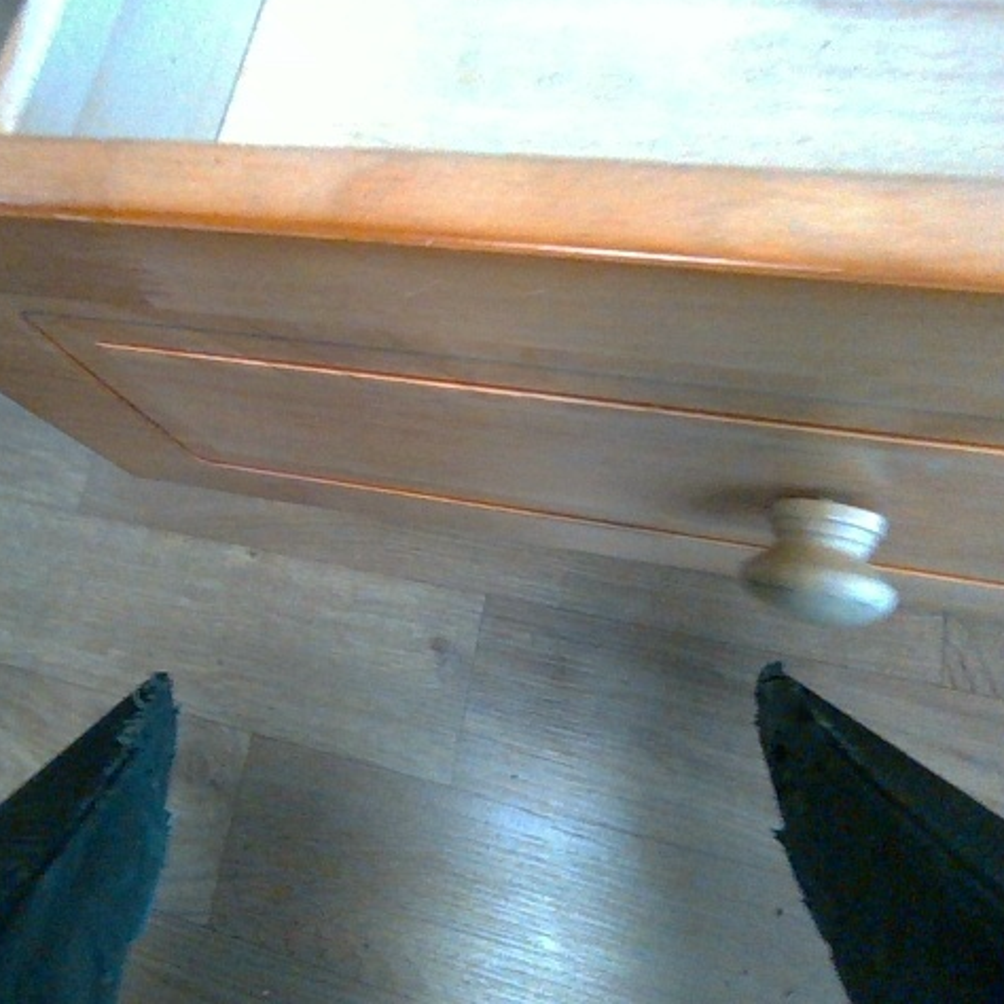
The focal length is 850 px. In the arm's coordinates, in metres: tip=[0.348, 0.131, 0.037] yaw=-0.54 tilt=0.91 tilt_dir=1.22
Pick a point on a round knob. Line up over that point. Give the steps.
Round knob: pixel (820, 558)
Spot straight below the gripper: (561, 803)
Error right in the image ≈ 0.057 m
Error up in the image ≈ 0.029 m
Image right, in the arm's axes = (cos(yaw), sin(yaw)) = (cos(-0.54), sin(-0.54)) = (0.858, -0.514)
Image up, in the arm's axes = (-sin(yaw), cos(yaw)) = (0.514, 0.858)
Move = error right · image right + error up · image up = 0.057 · (0.858, -0.514) + 0.029 · (0.514, 0.858) = (0.064, -0.004) m
Goal = tip + move = (0.348, 0.131) + (0.064, -0.004) = (0.412, 0.127) m
Distance to move = √(0.064² + (-0.004)²) = 0.064 m
Lined up before moving (within 0.02 m)? 0.064 ≥ 0.02, so no
